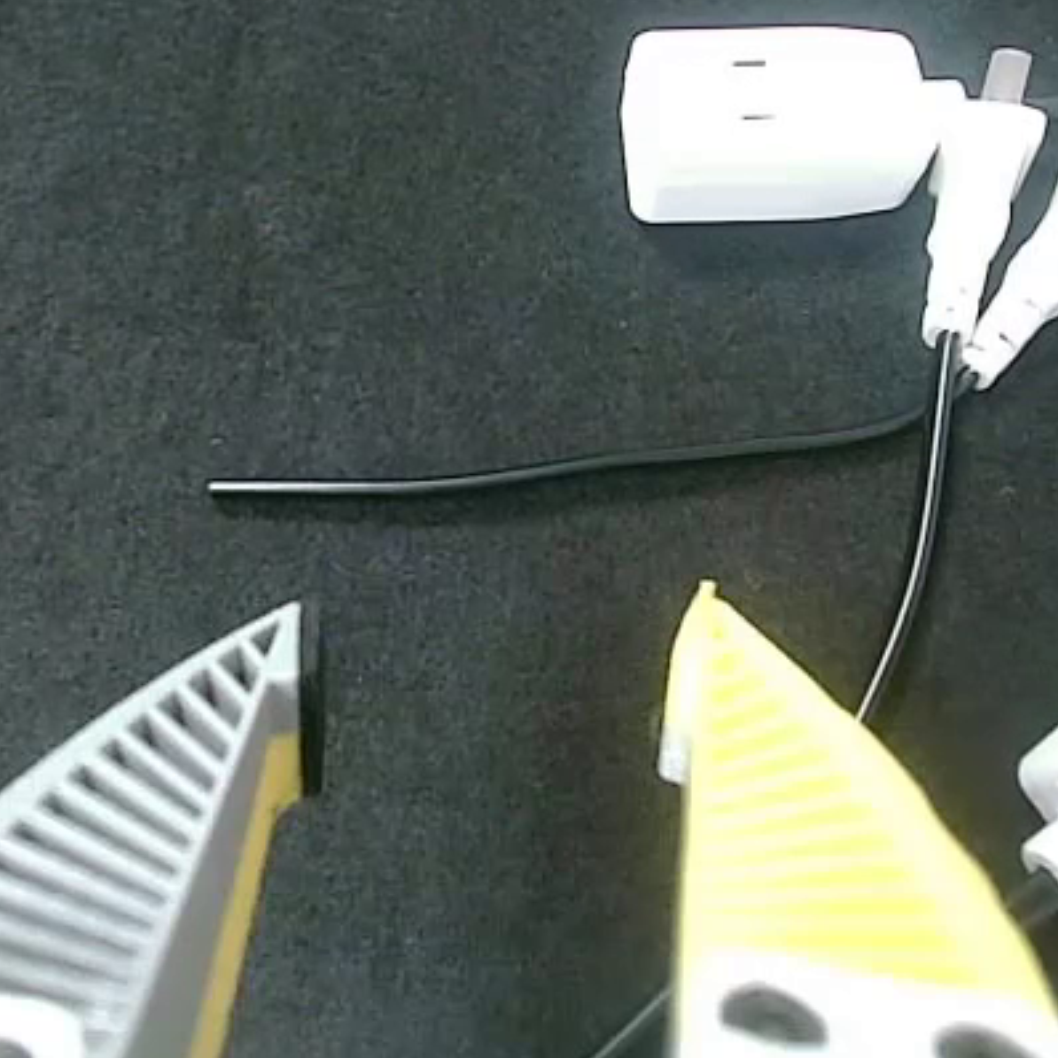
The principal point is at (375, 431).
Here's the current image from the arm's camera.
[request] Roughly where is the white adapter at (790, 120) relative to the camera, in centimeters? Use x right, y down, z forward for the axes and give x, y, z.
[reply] (6.8, -5.2, 20.0)
